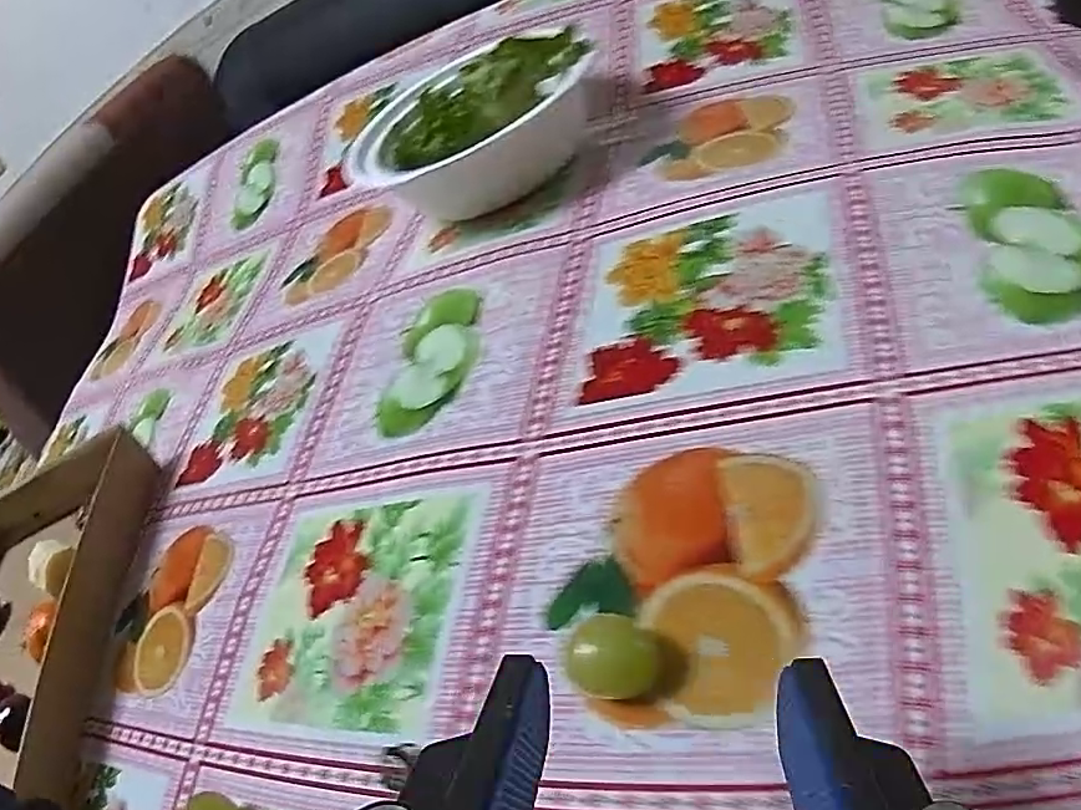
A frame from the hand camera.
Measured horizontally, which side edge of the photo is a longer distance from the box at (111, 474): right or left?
Right
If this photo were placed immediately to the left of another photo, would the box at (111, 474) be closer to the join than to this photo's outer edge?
No
